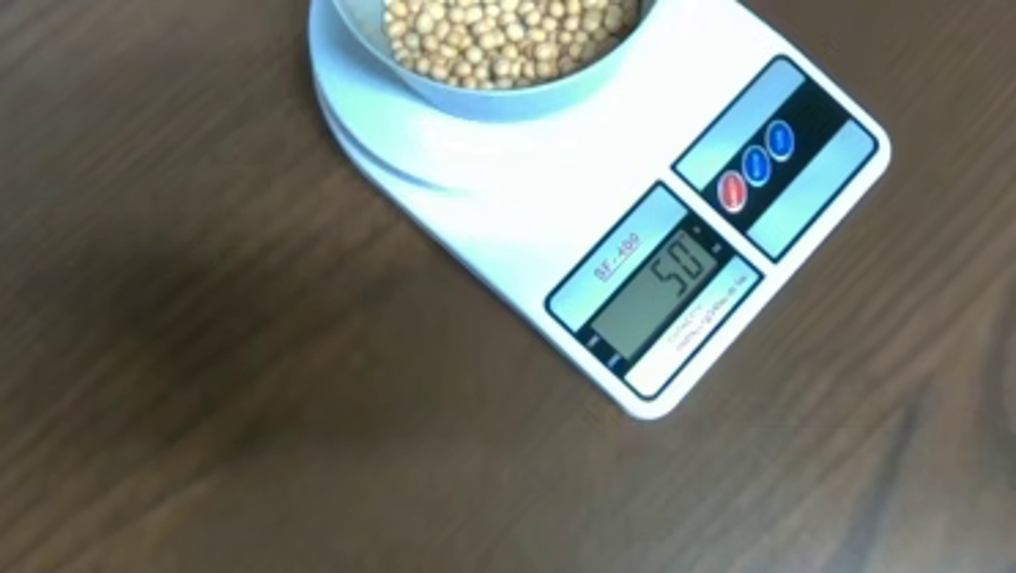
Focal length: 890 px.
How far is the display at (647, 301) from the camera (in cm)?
34.5
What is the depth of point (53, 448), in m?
0.34
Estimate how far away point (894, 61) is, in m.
0.38
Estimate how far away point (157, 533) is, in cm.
33.6
